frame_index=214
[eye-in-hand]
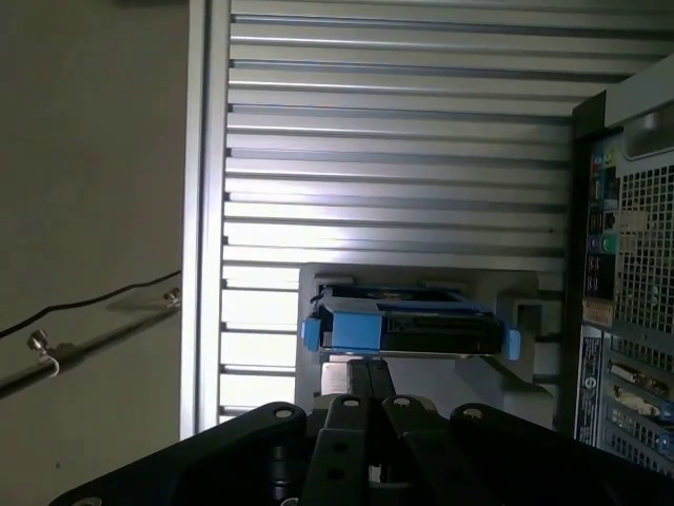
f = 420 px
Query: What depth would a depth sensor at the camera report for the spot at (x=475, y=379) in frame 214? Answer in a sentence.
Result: From the lens, the spot at (x=475, y=379) in frame 214 is about 315 millimetres away.
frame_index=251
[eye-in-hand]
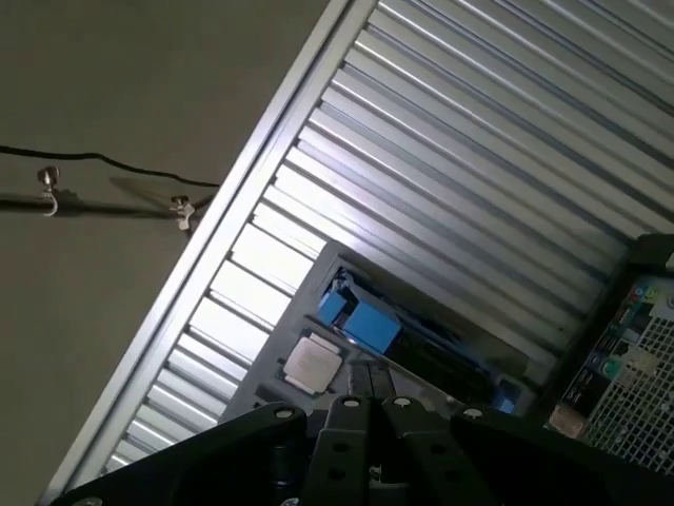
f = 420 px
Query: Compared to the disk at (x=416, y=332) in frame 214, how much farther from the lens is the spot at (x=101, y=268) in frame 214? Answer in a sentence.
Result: The offset in depth of the spot at (x=101, y=268) in frame 214 relative to the disk at (x=416, y=332) in frame 214 is 935 millimetres.
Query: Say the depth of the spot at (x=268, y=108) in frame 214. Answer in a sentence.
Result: Relative to the camera, the spot at (x=268, y=108) in frame 214 sits at a depth of 375 millimetres.
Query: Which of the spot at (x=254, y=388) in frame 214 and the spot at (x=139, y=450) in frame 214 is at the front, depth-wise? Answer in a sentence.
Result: Between the spot at (x=254, y=388) in frame 214 and the spot at (x=139, y=450) in frame 214, the lens is nearest to the spot at (x=254, y=388) in frame 214.
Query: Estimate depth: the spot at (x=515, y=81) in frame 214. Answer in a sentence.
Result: The camera sees the spot at (x=515, y=81) in frame 214 at a depth of 371 millimetres.
